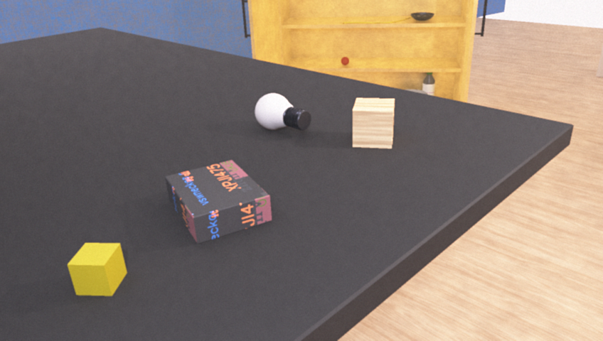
Question: Could you estimate how far the cube at pixel column 97, row 269 is from the camera? No need to be exact.
Answer: ~35 centimeters.

Question: Based on this photo, what's the distance between the spot at pixel column 293, row 118 and the box at pixel column 217, row 200? No need to be exact.
Answer: ~21 centimeters.

Question: i need the depth for the bulb at pixel column 280, row 114
No need to be exact.
Answer: ~62 centimeters.

